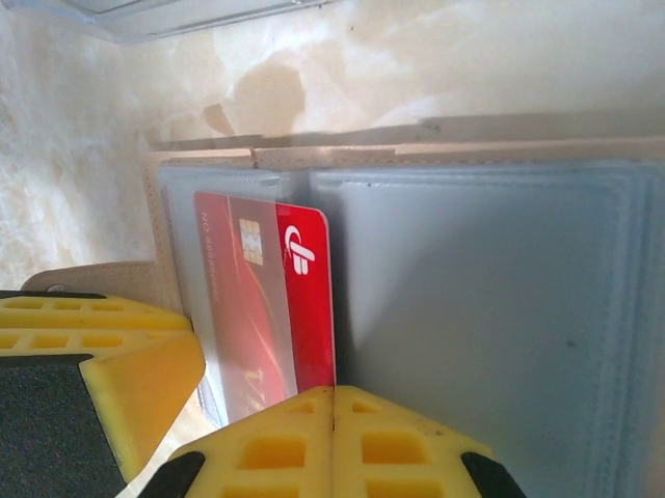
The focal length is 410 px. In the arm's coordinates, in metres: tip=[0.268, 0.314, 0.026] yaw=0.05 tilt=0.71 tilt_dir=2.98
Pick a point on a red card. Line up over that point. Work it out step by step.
Red card: pixel (307, 301)
Going straight down, the gripper lands at: (356, 390)
Error right in the picture ≈ -0.010 m
Error up in the picture ≈ 0.023 m
Picture right, in the arm's axes = (cos(yaw), sin(yaw)) = (cos(0.05), sin(0.05)) = (0.999, 0.050)
Picture up, in the arm's axes = (-sin(yaw), cos(yaw)) = (-0.050, 0.999)
Move = error right × picture right + error up × picture up = -0.010 × (0.999, 0.050) + 0.023 × (-0.050, 0.999) = (-0.011, 0.022) m
Target = tip + move = (0.268, 0.314) + (-0.011, 0.022) = (0.257, 0.336) m
Distance to move = √((-0.011)² + 0.022²) = 0.025 m
Lined up before moving (within 0.02 m)? 0.025 ≥ 0.02, so no
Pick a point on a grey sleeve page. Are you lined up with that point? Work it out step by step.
Grey sleeve page: pixel (469, 311)
Going straight down, the gripper lands at: (356, 390)
Error right in the picture ≈ 0.024 m
Error up in the picture ≈ 0.028 m
Picture right, in the arm's axes = (cos(yaw), sin(yaw)) = (cos(0.05), sin(0.05)) = (0.999, 0.050)
Picture up, in the arm's axes = (-sin(yaw), cos(yaw)) = (-0.050, 0.999)
Move = error right × picture right + error up × picture up = 0.024 × (0.999, 0.050) + 0.028 × (-0.050, 0.999) = (0.023, 0.029) m
Target = tip + move = (0.268, 0.314) + (0.023, 0.029) = (0.291, 0.343) m
Distance to move = √(0.023² + 0.029²) = 0.037 m
Lined up (within 0.02 m)? 0.037 ≥ 0.02, so no
